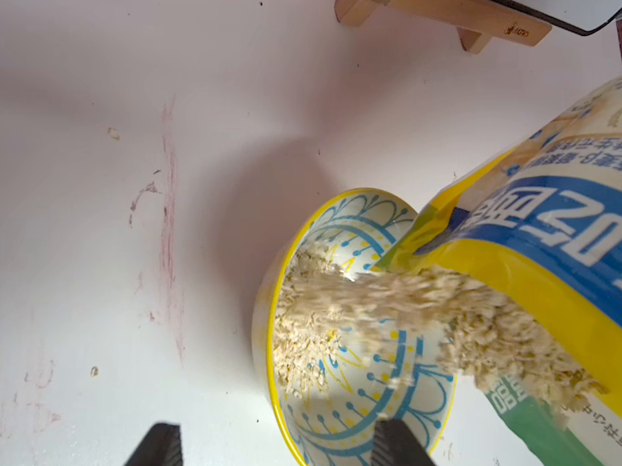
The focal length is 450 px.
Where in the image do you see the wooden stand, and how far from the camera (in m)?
(439, 5), 0.266 m

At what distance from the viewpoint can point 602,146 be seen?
0.498 feet

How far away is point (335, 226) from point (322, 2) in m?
0.144

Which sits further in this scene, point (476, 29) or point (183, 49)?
point (476, 29)

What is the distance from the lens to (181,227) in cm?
20.3

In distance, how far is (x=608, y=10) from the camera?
0.413 metres

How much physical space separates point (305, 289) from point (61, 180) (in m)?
0.122

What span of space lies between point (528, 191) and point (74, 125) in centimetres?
17.2

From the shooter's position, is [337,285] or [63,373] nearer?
[63,373]

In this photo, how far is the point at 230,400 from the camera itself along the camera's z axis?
21.5 centimetres

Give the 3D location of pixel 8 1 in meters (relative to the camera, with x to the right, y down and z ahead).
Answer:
(-0.119, -0.085, 0.160)

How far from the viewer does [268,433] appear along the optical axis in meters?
0.228

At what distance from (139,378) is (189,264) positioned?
0.048 m

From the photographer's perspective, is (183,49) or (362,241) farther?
(362,241)

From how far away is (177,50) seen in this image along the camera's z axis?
207 mm

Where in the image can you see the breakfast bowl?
(336,458)

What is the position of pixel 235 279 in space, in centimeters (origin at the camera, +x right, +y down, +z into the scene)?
(-3.8, 2.0, 22.1)

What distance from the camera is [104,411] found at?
17.7 cm

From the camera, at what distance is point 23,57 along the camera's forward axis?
163 millimetres
